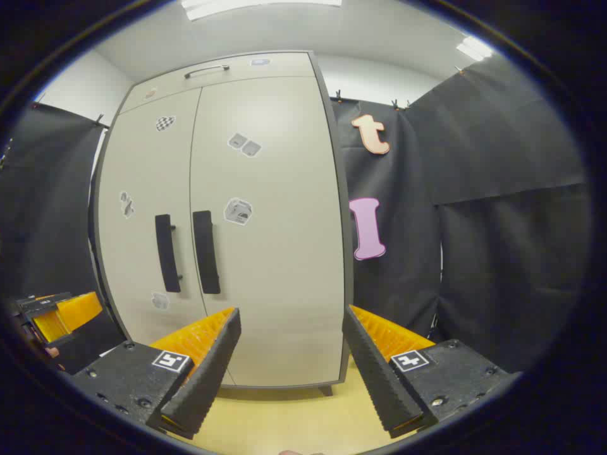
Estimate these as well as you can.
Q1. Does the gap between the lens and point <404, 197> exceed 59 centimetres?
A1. yes

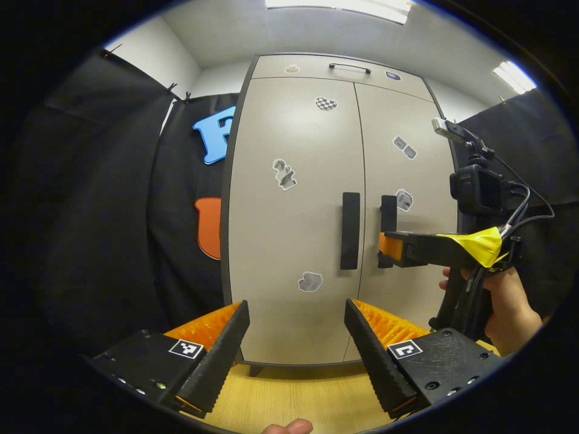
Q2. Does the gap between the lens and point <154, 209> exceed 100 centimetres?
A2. no

